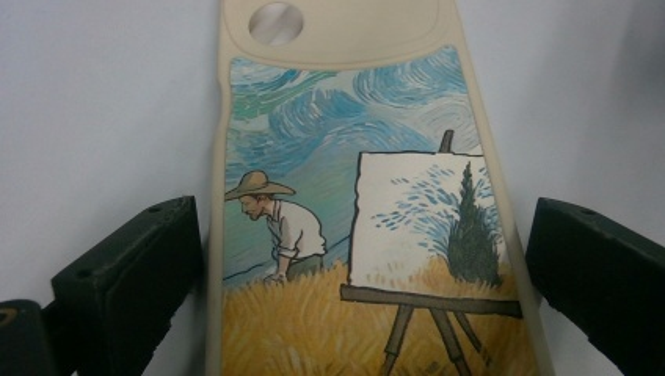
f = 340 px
From the camera, how far is the phone case seen at [361, 235], in centimeters? Approx. 8.7 cm
Length of the straight line joining the phone case seen at [361, 235] and the surface at [43, 276], in centimeters? Approx. 9.0 cm
What distance separates the surface at [52, 49] from the camera, in centimeters? Approx. 12.4 cm
Of the surface at [480, 57] and the surface at [372, 329], which is a longer way from the camera? The surface at [480, 57]
